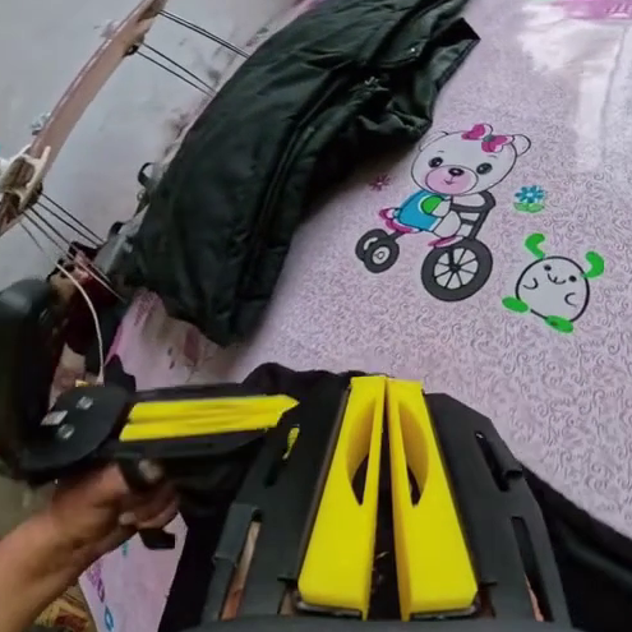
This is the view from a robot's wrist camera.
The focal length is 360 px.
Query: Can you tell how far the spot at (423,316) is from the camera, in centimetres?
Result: 26.0 cm
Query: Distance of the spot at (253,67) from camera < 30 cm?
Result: Nope
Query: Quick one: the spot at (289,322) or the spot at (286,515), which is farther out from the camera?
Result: The spot at (289,322)
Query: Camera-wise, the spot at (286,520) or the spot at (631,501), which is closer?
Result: The spot at (286,520)
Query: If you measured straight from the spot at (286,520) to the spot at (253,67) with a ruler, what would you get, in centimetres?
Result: 67.8 cm
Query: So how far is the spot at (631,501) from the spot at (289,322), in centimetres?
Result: 31.8 cm
